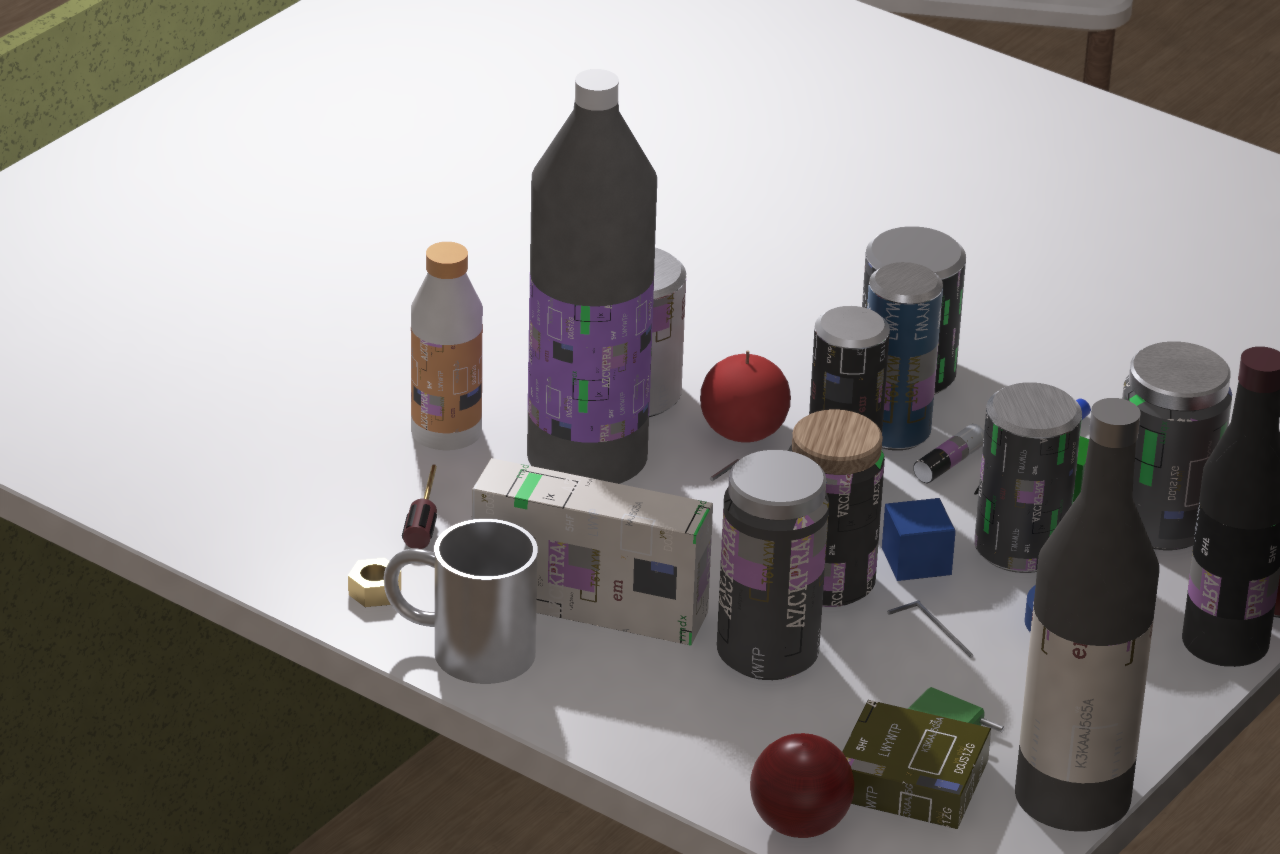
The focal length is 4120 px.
The distance of the screwdriver located at (421, 518) from point (246, 641) is about 3 feet.
The depth of the ball located at (802, 785) is 9 feet.
Taking depth into account, point (145, 421) and point (802, 487) are 2 feet apart.
